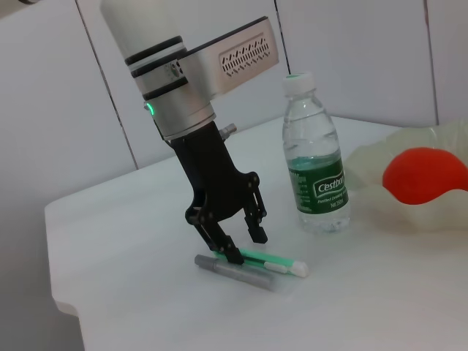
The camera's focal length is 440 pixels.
Does the bottle seen at (311, 145) fit in 120 mm of space side to side? Answer yes or no.
Yes.

